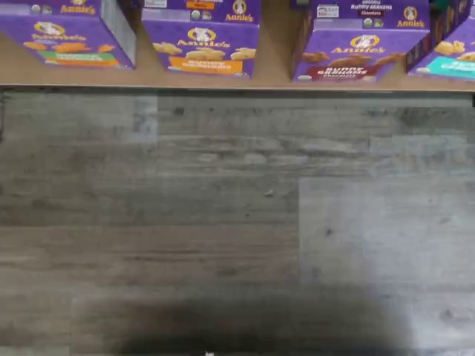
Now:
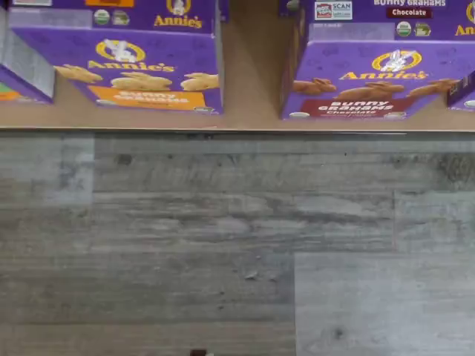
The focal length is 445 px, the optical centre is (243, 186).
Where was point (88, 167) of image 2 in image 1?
[154, 117]
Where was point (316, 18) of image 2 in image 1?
[318, 16]
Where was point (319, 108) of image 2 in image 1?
[318, 72]
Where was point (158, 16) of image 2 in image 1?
[228, 14]
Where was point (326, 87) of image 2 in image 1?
[323, 58]
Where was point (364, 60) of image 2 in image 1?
[345, 41]
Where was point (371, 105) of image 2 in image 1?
[352, 70]
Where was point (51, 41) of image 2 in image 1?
[162, 28]
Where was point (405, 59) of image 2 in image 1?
[370, 40]
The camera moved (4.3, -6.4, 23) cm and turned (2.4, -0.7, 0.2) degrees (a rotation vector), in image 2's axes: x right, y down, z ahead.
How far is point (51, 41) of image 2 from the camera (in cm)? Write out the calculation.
In image 1: (162, 28)
Lens distortion: small
Without the rotation = (162, 28) rotated by (-2.4, 0.7, -0.2) degrees = (168, 49)
Shift in x = 168 - 51 = 117 px
Pixels from centre = 168 - 243 = -75 px
Depth = (focal length · move right - pixels from centre · move ahead) / shift = (445 · 4.3 - (-75) · 23) / 117 = (1913.5 - (-1725)) / 117 = 3638.5 / 117 = 31.1 cm
